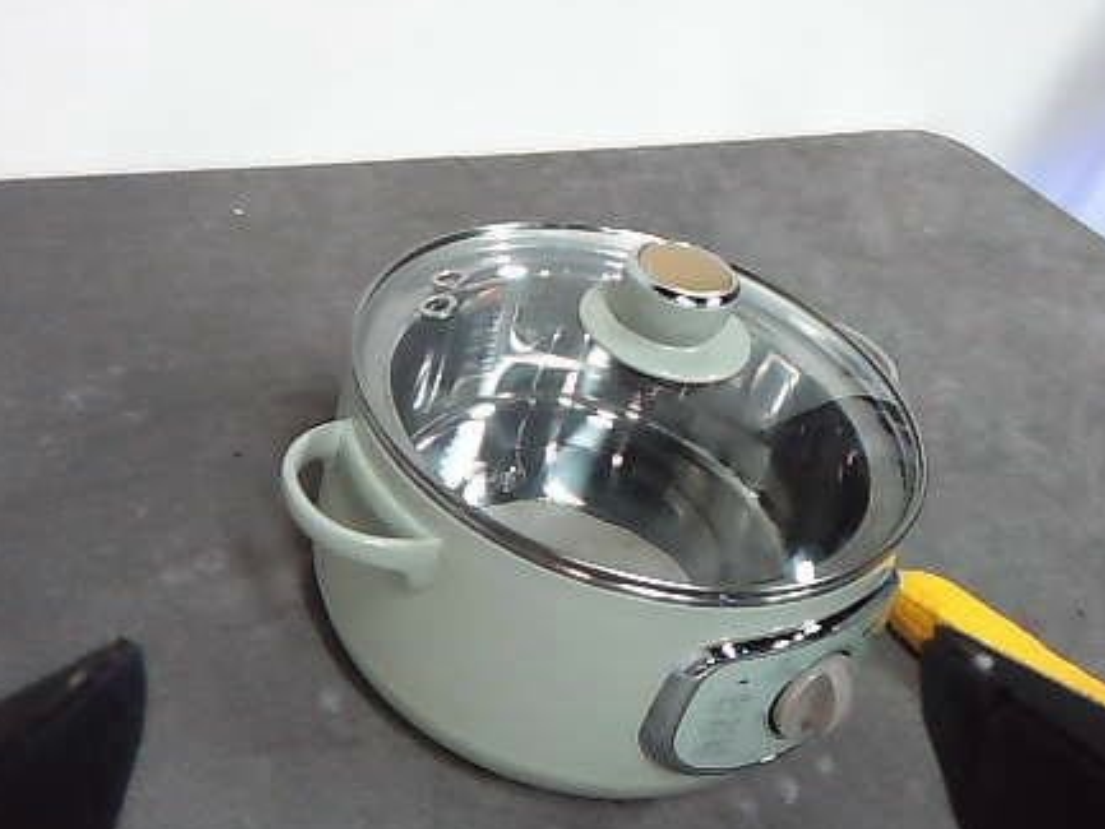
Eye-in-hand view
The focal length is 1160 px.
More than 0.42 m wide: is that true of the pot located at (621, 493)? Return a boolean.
false
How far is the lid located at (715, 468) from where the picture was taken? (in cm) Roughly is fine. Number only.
56
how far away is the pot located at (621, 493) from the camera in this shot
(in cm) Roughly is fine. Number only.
59
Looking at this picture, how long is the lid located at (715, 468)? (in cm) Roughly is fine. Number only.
23
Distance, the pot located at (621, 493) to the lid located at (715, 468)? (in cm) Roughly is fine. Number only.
5
